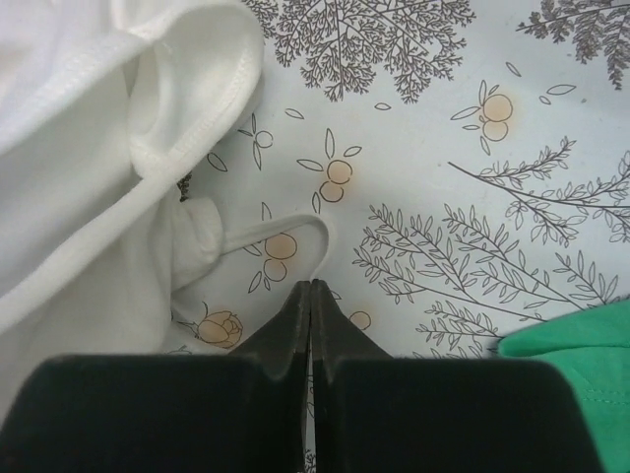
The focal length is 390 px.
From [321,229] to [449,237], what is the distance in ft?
0.159

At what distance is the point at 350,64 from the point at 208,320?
0.378 ft

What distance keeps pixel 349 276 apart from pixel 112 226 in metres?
0.087

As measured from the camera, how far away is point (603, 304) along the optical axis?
0.465ft

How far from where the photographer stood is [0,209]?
0.263 feet

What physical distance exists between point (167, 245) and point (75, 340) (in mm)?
41

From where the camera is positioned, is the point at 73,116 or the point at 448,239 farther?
the point at 448,239

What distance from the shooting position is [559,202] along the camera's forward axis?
13.9cm

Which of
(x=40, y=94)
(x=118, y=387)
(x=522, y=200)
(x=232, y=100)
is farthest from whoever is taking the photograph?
(x=522, y=200)

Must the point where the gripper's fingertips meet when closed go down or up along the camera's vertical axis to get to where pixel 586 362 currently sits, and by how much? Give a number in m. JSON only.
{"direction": "down", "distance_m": 0.025}

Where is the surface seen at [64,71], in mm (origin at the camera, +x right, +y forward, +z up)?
(-54, 82, 36)

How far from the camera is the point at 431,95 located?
0.459ft

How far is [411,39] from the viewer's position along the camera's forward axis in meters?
0.138

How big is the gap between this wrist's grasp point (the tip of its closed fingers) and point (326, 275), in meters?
0.009

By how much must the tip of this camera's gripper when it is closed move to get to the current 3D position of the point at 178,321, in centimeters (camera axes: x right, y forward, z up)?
(-5.6, 1.3, -1.5)

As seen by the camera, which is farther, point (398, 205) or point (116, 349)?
point (398, 205)

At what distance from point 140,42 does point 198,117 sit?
0.026 metres

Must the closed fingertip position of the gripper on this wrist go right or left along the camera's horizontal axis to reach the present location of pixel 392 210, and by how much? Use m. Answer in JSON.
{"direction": "right", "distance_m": 0.030}

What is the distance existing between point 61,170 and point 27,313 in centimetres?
3.3

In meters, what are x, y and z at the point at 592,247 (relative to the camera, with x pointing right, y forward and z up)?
(0.101, 0.140, -0.003)

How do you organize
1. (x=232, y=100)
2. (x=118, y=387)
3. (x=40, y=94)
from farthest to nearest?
1. (x=232, y=100)
2. (x=40, y=94)
3. (x=118, y=387)

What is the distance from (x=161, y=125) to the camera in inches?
4.18

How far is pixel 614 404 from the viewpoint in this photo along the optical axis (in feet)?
0.452

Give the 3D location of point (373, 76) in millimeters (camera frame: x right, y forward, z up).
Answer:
(21, 141, 60)

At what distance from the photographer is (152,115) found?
0.348 ft

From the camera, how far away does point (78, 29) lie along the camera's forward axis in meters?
0.087
